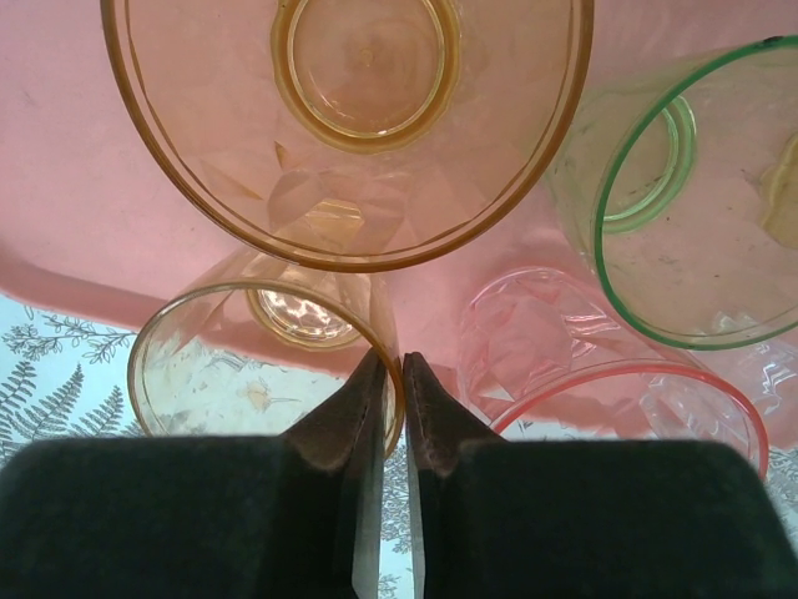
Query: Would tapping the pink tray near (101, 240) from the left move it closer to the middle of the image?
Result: Yes.
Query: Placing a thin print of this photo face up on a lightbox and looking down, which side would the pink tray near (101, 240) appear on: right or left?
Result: Left.
